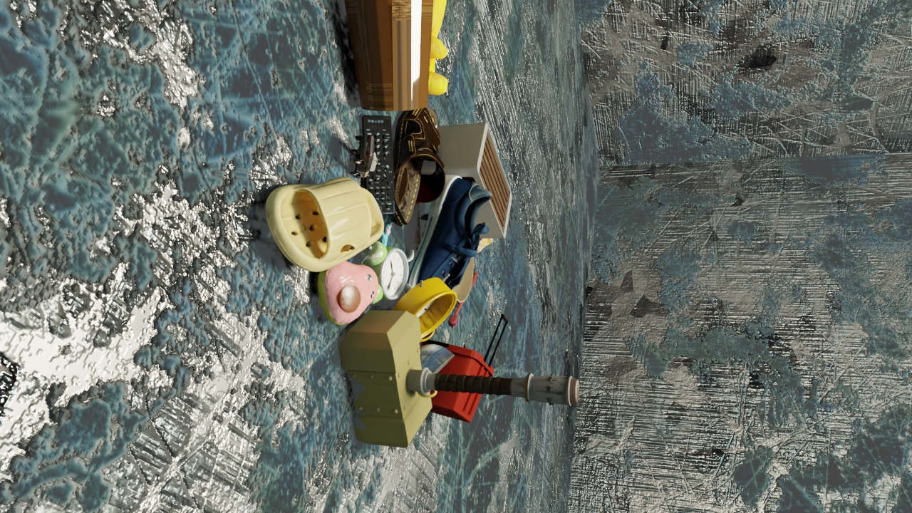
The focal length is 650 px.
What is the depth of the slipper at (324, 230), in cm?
84.7
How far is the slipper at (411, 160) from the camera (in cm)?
110.6
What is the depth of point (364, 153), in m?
0.915
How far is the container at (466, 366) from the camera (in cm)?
122.7
